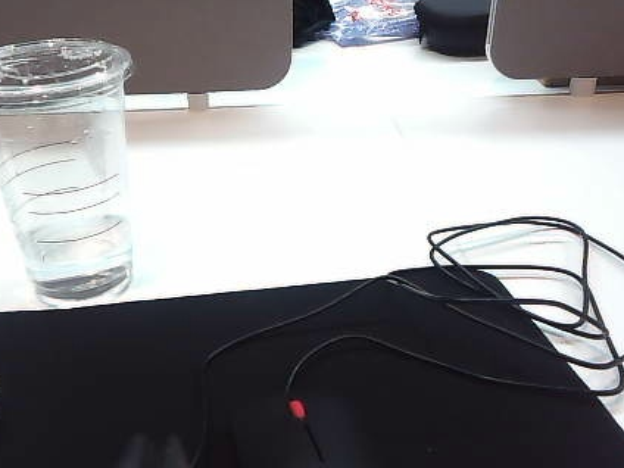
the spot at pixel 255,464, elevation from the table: 1 inch
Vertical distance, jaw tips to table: 7 inches
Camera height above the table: 10 inches
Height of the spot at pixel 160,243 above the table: 0 inches
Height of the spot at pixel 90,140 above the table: 4 inches
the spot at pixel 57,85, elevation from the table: 6 inches
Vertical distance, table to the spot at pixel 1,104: 5 inches
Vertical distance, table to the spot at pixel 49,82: 6 inches
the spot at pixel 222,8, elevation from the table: 4 inches
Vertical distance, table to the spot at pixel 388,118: 0 inches
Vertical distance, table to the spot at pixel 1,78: 6 inches
